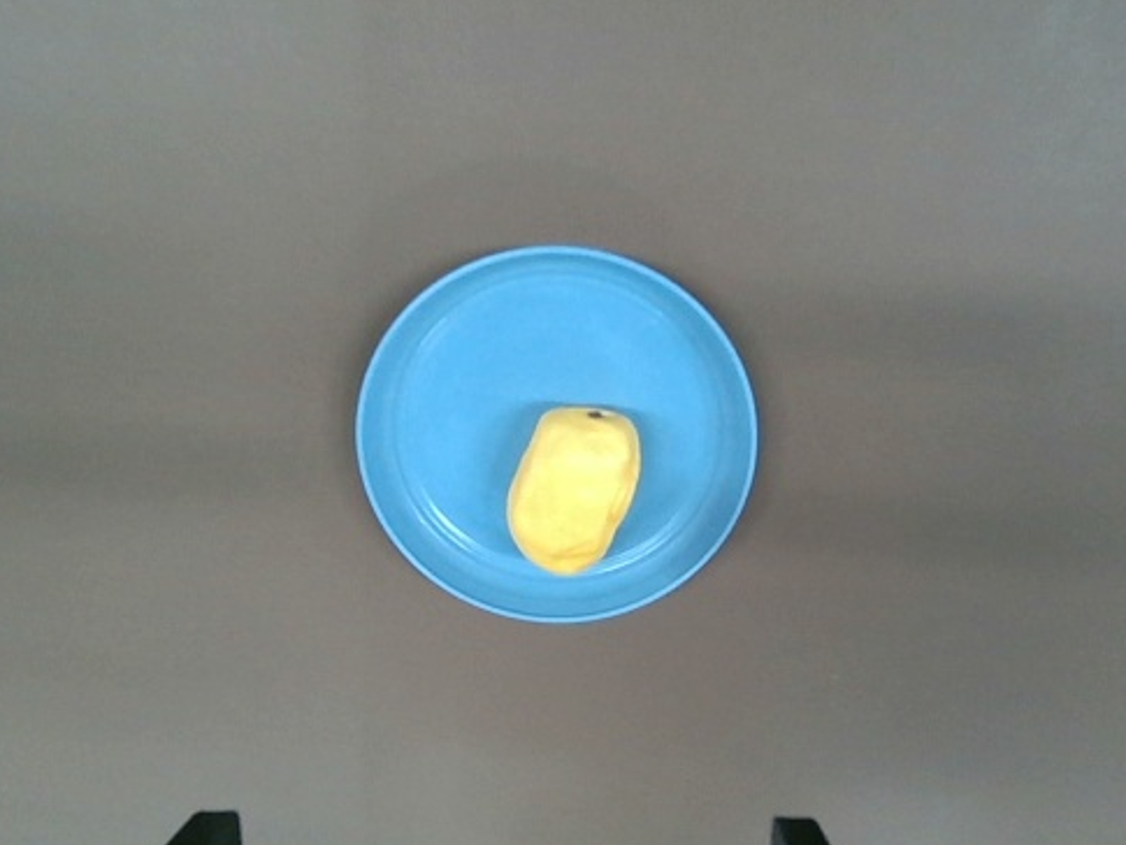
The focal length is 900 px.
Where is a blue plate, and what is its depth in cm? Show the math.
Location: (535, 330)
Edges: (358, 434), (755, 434)
Size in the image = 755 - 358 = 397 px
Real size: about 19.6 cm
Distance from the camera = focal length * real size / size in the image = 900 * 19.6 / 397 = 44.4 cm
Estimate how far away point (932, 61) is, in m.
0.39
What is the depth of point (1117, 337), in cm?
43.4
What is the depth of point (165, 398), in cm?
46.0
